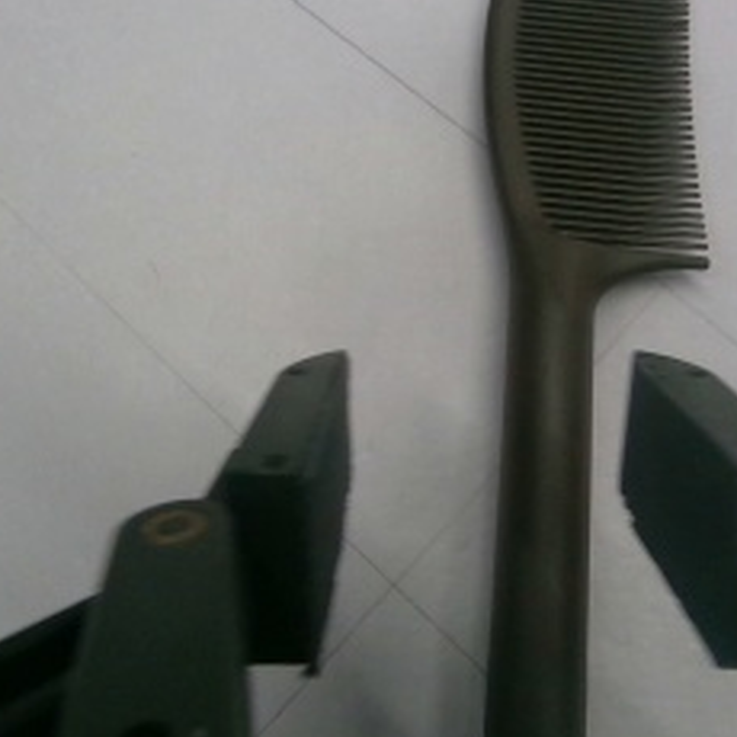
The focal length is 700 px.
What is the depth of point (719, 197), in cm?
16.8
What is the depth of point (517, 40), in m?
0.17
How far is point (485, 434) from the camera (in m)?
0.16
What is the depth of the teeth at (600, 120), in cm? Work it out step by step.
Physical size ≈ 4.3 cm
Endpoints: (522, 126), (691, 114)
Size in pixels = √((691 - 522)² + (126 - 114)²) = 169 px
Distance from the camera = focal length · physical size / size in pixels = 700 · 4.3 / 169 = 17.8 cm
